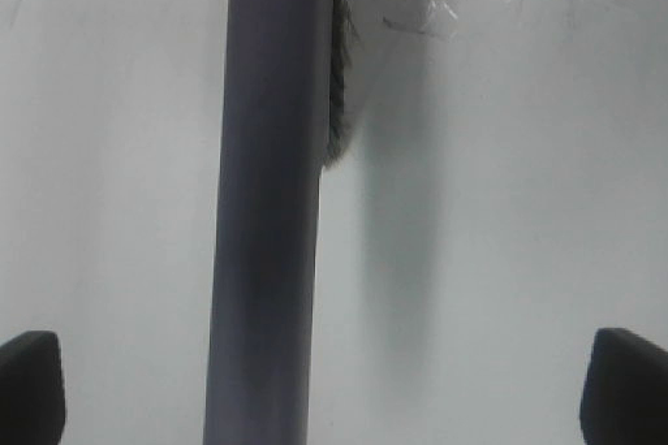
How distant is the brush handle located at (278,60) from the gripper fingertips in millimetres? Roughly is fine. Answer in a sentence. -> It's 96 millimetres.
